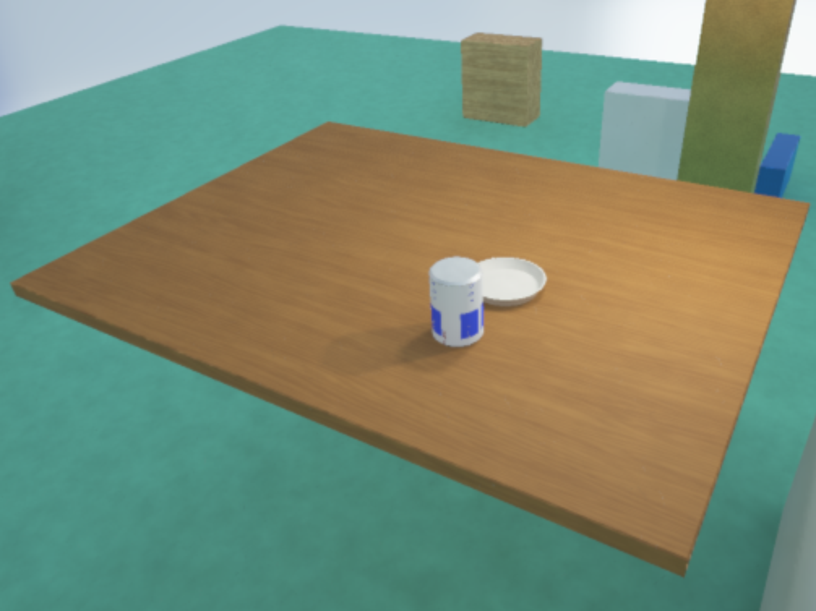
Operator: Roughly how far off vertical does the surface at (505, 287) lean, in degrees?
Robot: 90
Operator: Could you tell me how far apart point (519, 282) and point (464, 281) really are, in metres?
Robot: 0.21
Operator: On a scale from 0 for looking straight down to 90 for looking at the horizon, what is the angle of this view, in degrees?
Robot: 56
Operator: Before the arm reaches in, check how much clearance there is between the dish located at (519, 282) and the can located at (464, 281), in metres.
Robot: 0.04
